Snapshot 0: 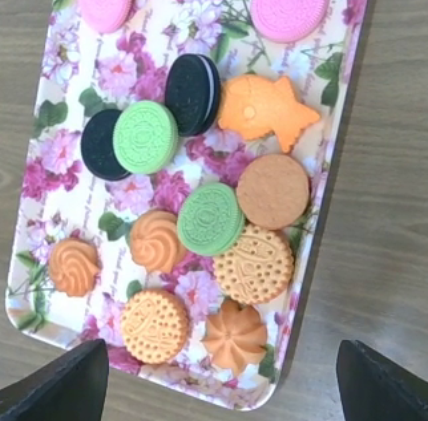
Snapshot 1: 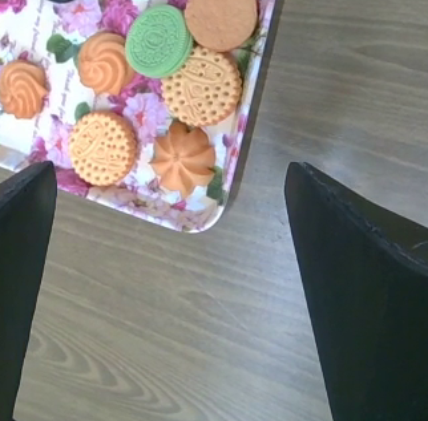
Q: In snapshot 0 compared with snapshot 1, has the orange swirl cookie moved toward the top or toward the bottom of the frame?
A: toward the bottom
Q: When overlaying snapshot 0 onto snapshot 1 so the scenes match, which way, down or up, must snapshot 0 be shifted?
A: up
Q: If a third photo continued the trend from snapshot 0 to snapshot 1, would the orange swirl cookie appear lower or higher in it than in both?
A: higher
